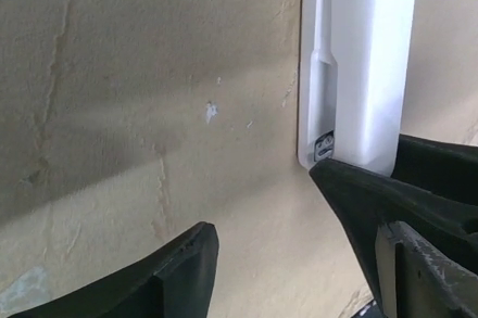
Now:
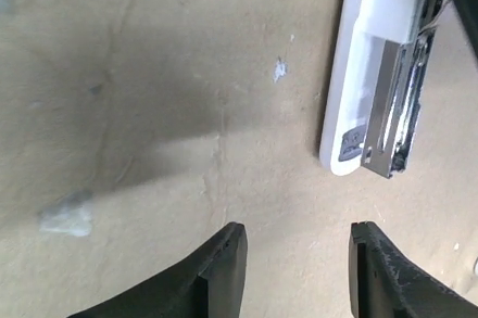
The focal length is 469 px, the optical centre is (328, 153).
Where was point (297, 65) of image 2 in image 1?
[227, 103]
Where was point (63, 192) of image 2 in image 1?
[17, 274]
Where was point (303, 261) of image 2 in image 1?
[255, 264]
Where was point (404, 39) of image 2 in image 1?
moved
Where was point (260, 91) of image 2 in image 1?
[194, 135]
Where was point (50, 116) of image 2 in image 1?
out of view
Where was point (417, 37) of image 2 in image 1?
moved
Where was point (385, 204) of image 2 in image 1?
hidden
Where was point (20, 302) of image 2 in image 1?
out of view
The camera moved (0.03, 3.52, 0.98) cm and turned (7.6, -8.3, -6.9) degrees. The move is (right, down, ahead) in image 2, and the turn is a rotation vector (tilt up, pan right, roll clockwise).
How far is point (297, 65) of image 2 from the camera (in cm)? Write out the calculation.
Same point in image 1: (227, 103)
Lens distortion: small
Corrected for the turn = (227, 103) rotated by (-7.6, 8.3, 6.9) degrees = (300, 158)
Disparity in y = 158 - 65 = 93 px
Pixels from centre = 158 - 153 = 5 px
Depth = (focal length * move down - pixels from centre * move ahead) / disparity = (469 * 3.52 - 5 * 0.98) / 93 = (1650.88 - 4.9) / 93 = 1645.98 / 93 = 17.7 cm
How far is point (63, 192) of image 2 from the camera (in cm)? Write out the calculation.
Same point in image 1: (17, 274)
Lens distortion: small
Corrected for the turn = (17, 274) rotated by (-7.6, 8.3, 6.9) degrees = (83, 297)
Disparity in y = 297 - 192 = 105 px
Pixels from centre = 297 - 153 = 144 px
Depth = (focal length * move down - pixels from centre * move ahead) / disparity = (469 * 3.52 - 144 * 0.98) / 105 = (1650.88 - 141.12) / 105 = 1509.76 / 105 = 14.4 cm
